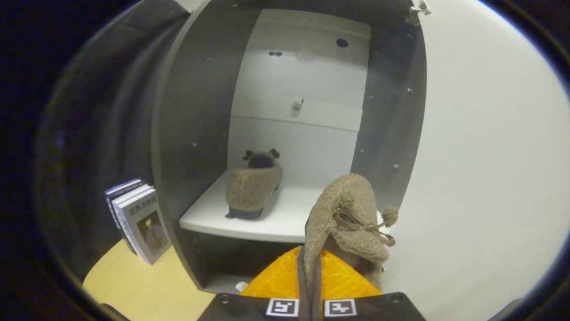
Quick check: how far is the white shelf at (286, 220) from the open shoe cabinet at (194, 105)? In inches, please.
9.9
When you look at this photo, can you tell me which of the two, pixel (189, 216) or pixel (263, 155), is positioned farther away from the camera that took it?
pixel (263, 155)
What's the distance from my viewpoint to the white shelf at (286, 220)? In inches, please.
10.7
